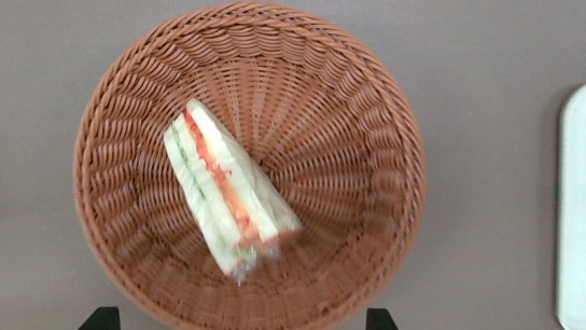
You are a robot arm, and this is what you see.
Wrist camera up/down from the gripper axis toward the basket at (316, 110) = up
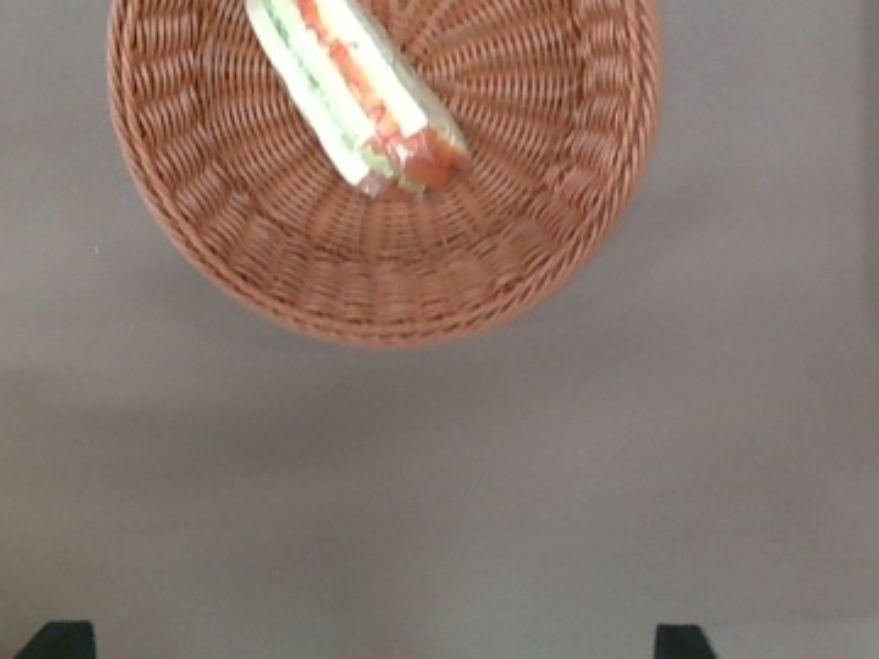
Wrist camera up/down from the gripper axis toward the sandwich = up
